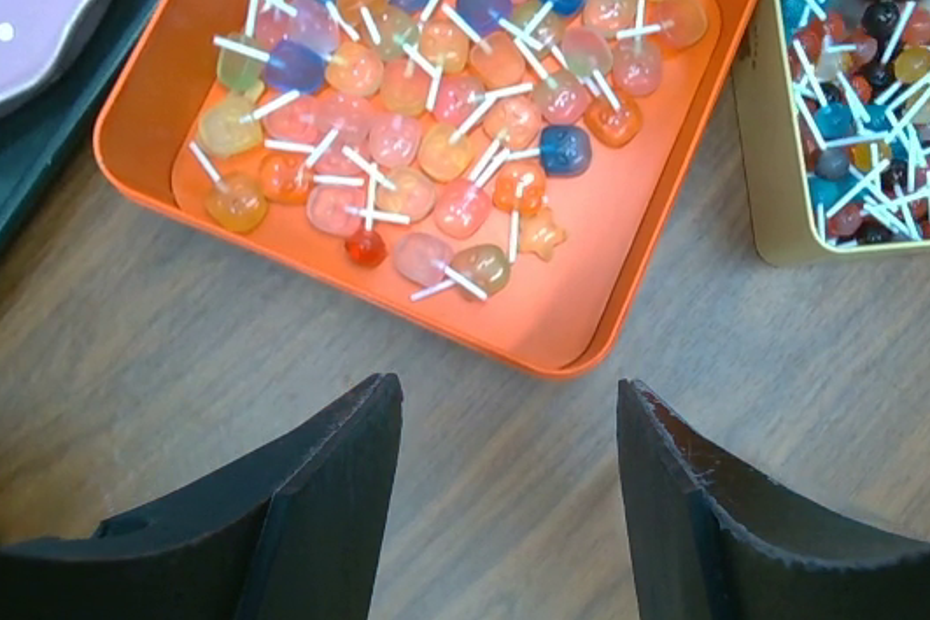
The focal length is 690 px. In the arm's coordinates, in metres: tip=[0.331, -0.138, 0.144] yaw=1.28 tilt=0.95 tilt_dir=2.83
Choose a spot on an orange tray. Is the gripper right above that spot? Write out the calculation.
Orange tray: pixel (556, 321)
Where the gripper would land: (509, 373)
Error right in the picture: about 0.019 m
Error up in the picture: about 0.021 m
Picture right, in the arm's axes = (cos(yaw), sin(yaw)) = (cos(1.28), sin(1.28)) = (0.287, 0.958)
Picture up, in the arm's axes = (-sin(yaw), cos(yaw)) = (-0.958, 0.287)
Move = error right * picture right + error up * picture up = 0.019 * (0.287, 0.958) + 0.021 * (-0.958, 0.287) = (-0.015, 0.024) m
New position = tip + move = (0.331, -0.138) + (-0.015, 0.024) = (0.316, -0.114) m
Distance to move = sqrt((-0.015)^2 + 0.024^2) = 0.028 m
Lined up (within 0.02 m)? 0.028 >= 0.02, so no
